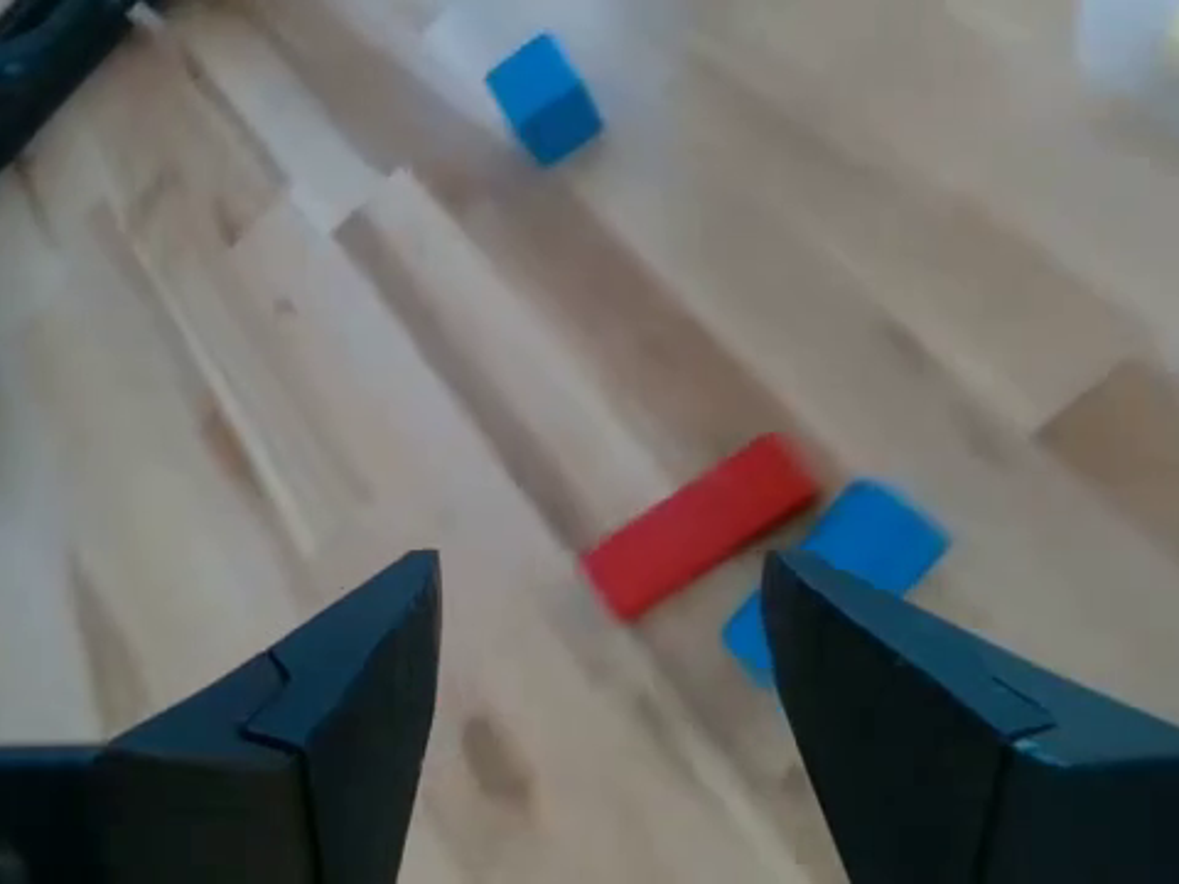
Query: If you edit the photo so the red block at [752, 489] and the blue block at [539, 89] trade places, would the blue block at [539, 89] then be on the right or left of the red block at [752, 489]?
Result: right
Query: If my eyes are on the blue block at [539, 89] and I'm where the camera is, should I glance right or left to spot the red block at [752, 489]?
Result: right
